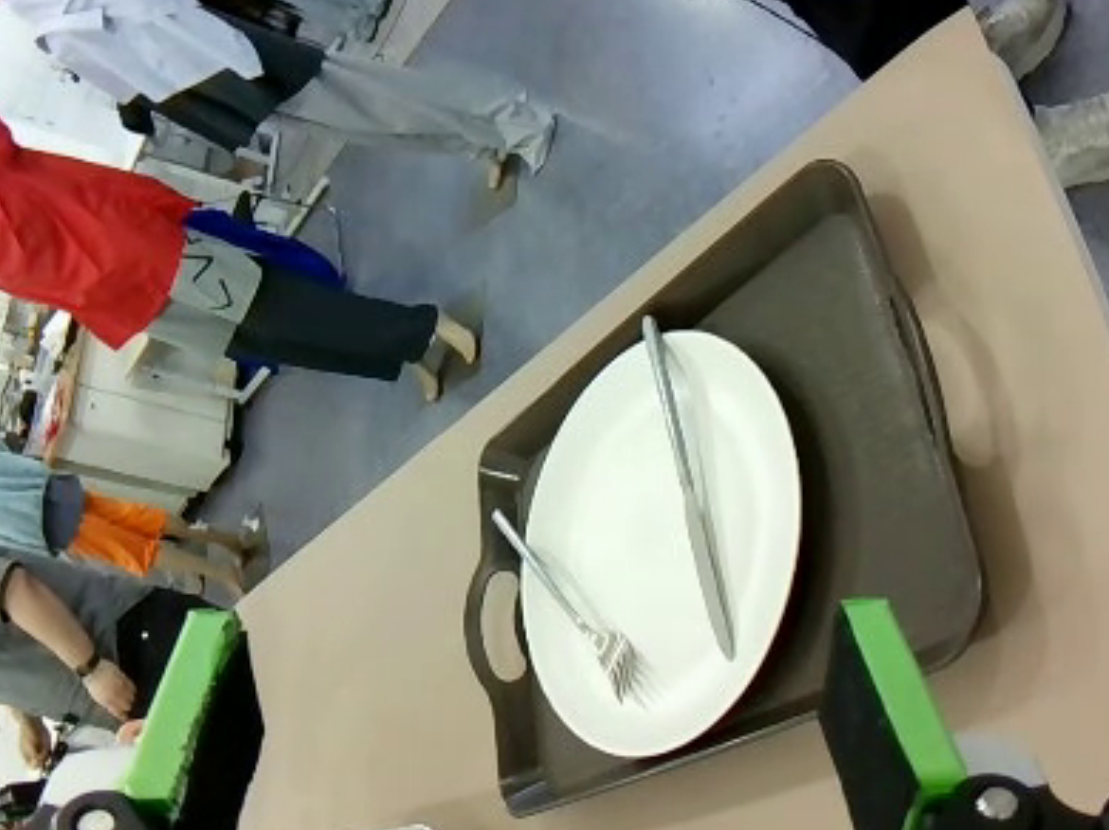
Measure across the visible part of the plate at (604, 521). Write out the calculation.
Real span ≈ 25.3 cm
Opposite edges: (641, 754), (682, 332)
Apparent span = √((682 - 641)² + (754 - 332)²) = 424 px
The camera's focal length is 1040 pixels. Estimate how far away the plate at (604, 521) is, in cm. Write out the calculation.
Depth = focal length × real span / apparent span = 1040 × 25.3 / 424 = 62.1 cm
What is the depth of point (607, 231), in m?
2.324
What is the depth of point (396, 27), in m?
4.037
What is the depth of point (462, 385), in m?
2.776
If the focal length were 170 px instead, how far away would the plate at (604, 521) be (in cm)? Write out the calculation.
Depth = focal length × real span / apparent span = 170 × 25.3 / 424 = 10.1 cm
